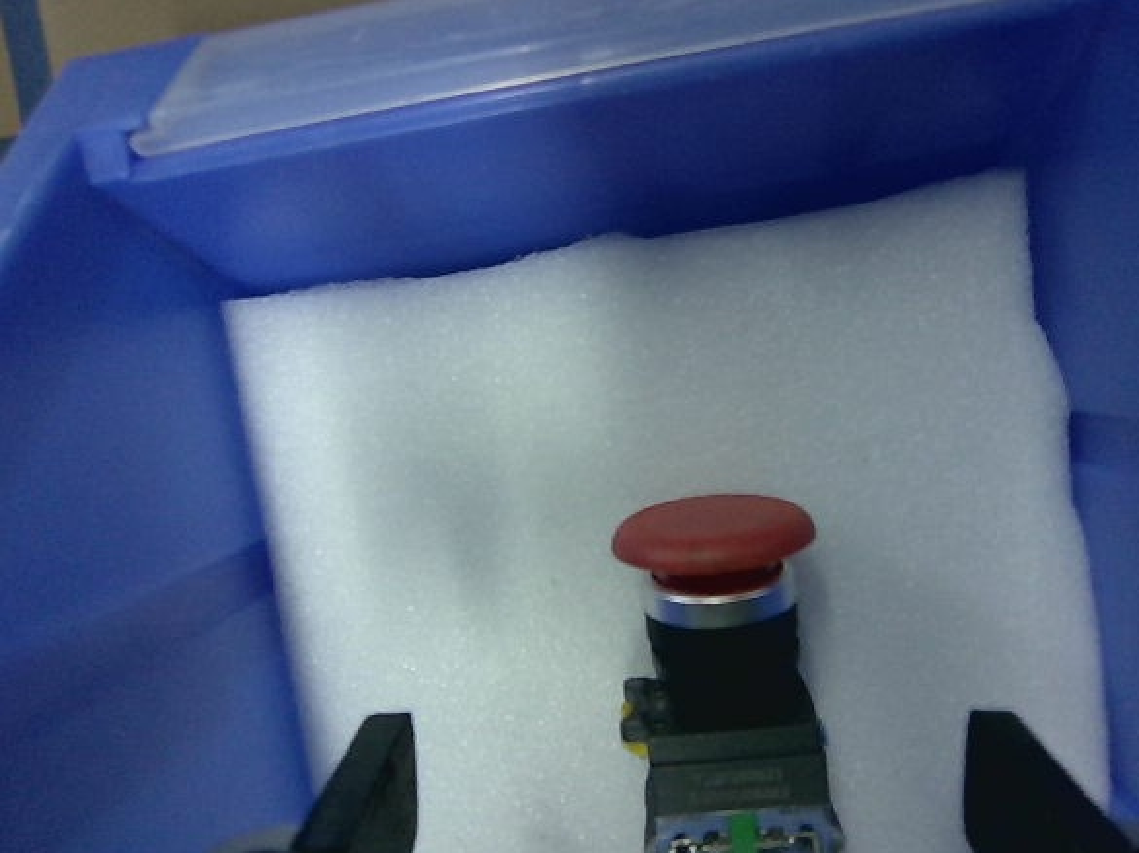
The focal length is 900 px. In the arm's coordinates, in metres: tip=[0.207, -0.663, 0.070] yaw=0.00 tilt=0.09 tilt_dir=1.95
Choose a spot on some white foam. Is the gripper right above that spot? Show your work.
White foam: pixel (489, 443)
Spot straight below the gripper: (697, 718)
Offset right in the picture ≈ -0.042 m
Offset up in the picture ≈ 0.050 m
Picture right, in the arm's axes = (cos(yaw), sin(yaw)) = (cos(0.00), sin(0.00)) = (1.000, 0.000)
Picture up, in the arm's axes = (-sin(yaw), cos(yaw)) = (0.000, 1.000)
Move = offset right * picture right + offset up * picture up = -0.042 * (1.000, 0.000) + 0.050 * (0.000, 1.000) = (-0.042, 0.050) m
Target = tip + move = (0.207, -0.663) + (-0.042, 0.050) = (0.165, -0.613) m
Distance to move = sqrt((-0.042)^2 + 0.050^2) = 0.065 m
Lined up (within 0.02 m)? 0.065 >= 0.02, so no
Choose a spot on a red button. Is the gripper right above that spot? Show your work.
Red button: pixel (715, 667)
Spot straight below the gripper: (697, 718)
Offset right in the picture ≈ 0.004 m
Offset up in the picture ≈ 0.010 m
Picture right, in the arm's axes = (cos(yaw), sin(yaw)) = (cos(0.00), sin(0.00)) = (1.000, 0.000)
Picture up, in the arm's axes = (-sin(yaw), cos(yaw)) = (0.000, 1.000)
Move = offset right * picture right + offset up * picture up = 0.004 * (1.000, 0.000) + 0.010 * (0.000, 1.000) = (0.004, 0.010) m
Target = tip + move = (0.207, -0.663) + (0.004, 0.010) = (0.211, -0.653) m
Distance to move = sqrt(0.004^2 + 0.010^2) = 0.011 m
Lined up (within 0.02 m)? 0.011 < 0.02, so yes
